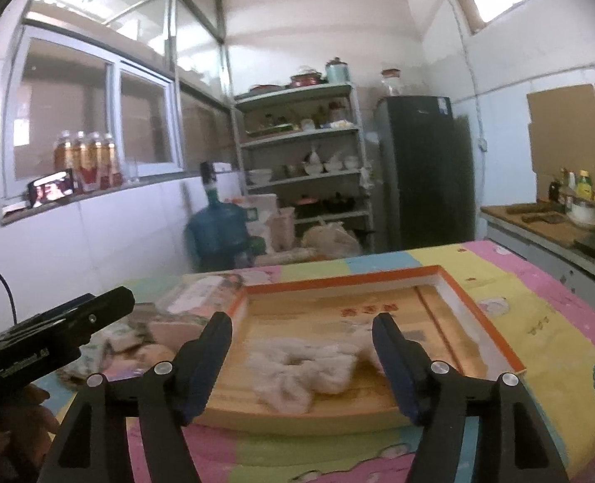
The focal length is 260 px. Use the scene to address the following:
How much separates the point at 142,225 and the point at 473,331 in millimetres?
935

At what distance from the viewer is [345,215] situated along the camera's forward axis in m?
2.033

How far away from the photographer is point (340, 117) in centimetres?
206.3

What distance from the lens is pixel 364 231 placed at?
2109 mm

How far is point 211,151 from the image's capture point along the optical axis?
183.6cm

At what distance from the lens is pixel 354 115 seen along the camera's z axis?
76.65 inches

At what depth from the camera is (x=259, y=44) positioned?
1.989 metres

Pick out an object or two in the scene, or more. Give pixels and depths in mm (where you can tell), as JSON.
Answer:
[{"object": "fluffy white cloth", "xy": [301, 372], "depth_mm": 201}, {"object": "pastel-covered table", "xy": [559, 338]}, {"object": "dark fridge", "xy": [424, 168], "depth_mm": 1711}, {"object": "orange-rimmed tray", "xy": [497, 338], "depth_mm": 173}]

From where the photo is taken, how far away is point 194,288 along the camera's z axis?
0.338 m

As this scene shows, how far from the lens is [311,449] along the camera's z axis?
145 mm

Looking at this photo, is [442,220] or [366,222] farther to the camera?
[366,222]

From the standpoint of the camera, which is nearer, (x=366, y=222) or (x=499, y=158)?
(x=499, y=158)

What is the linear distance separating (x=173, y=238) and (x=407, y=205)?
1.593 meters

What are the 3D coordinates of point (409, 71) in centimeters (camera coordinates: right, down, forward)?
(109.1, -170.5, 195.8)

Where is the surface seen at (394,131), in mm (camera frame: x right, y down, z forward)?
(699, -809, 1659)

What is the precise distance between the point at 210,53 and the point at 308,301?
2.427m

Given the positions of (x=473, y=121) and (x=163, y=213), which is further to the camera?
(x=473, y=121)

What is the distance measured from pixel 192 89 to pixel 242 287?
1.567 meters
